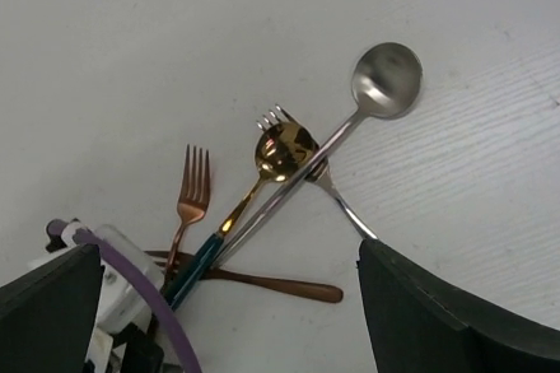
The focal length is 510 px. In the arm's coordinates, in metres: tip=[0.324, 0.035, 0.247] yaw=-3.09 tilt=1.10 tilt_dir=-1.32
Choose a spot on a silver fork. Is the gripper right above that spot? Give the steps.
Silver fork: at (322, 177)
Going straight down, the gripper lands at: (360, 268)
Offset right in the image ≈ -0.023 m
Offset up in the image ≈ 0.066 m
Image right, in the arm's axes = (cos(yaw), sin(yaw)) = (cos(-3.09), sin(-3.09)) = (-0.999, -0.052)
Image up, in the arm's axes = (-sin(yaw), cos(yaw)) = (0.052, -0.999)
Move = offset right × image right + offset up × image up = -0.023 × (-0.999, -0.052) + 0.066 × (0.052, -0.999) = (0.026, -0.065) m
New position = tip + move = (0.324, 0.035) + (0.026, -0.065) = (0.350, -0.030) m
Length of the move = √(0.026² + (-0.065)²) = 0.070 m
Lined up (within 0.02 m)? 0.070 ≥ 0.02, so no
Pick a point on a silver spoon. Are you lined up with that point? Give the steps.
Silver spoon: at (387, 78)
Going straight down, the gripper lands at: (360, 268)
Offset right in the image ≈ 0.030 m
Offset up in the image ≈ 0.126 m
Image right, in the arm's axes = (cos(yaw), sin(yaw)) = (cos(-3.09), sin(-3.09)) = (-0.999, -0.052)
Image up, in the arm's axes = (-sin(yaw), cos(yaw)) = (0.052, -0.999)
Move = offset right × image right + offset up × image up = 0.030 × (-0.999, -0.052) + 0.126 × (0.052, -0.999) = (-0.023, -0.127) m
New position = tip + move = (0.324, 0.035) + (-0.023, -0.127) = (0.301, -0.092) m
Length of the move = √((-0.023)² + (-0.127)²) = 0.129 m
Lined up (within 0.02 m)? 0.129 ≥ 0.02, so no
